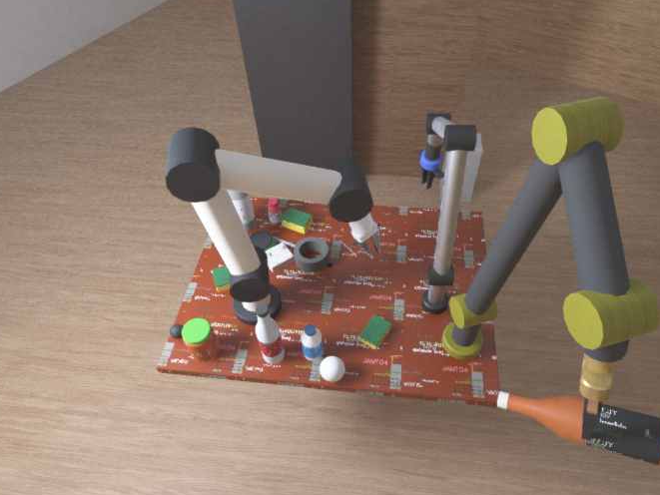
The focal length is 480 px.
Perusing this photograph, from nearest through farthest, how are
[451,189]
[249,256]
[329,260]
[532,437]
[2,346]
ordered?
[451,189] < [249,256] < [329,260] < [532,437] < [2,346]

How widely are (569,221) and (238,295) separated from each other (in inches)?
34.22

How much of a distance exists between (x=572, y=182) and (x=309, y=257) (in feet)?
3.252

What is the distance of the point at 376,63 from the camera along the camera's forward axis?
2449mm

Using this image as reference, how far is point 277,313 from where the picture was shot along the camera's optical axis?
1.420 meters

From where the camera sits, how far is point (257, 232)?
1.610 meters

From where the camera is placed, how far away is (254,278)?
1.259 metres

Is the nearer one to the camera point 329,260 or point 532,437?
point 329,260

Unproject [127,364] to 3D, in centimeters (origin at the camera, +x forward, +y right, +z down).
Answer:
(221.6, -93.5, 54.1)

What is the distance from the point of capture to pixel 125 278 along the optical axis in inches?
100.30

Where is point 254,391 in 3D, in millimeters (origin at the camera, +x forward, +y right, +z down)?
(2103, -334, 635)

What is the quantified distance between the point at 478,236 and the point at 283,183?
806 millimetres

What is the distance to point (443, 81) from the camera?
97.38 inches

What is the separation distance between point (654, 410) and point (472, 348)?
4.097 feet

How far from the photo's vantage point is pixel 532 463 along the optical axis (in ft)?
6.089

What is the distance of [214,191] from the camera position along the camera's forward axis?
3.340 feet

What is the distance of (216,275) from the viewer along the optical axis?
150.0 cm

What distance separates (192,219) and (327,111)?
1014 millimetres

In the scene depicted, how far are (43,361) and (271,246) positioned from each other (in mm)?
1426

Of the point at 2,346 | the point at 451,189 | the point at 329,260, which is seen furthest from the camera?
the point at 2,346

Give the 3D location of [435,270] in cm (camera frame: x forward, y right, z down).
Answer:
(129.8, 28.7, 6.4)

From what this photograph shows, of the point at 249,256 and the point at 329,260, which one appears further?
the point at 329,260
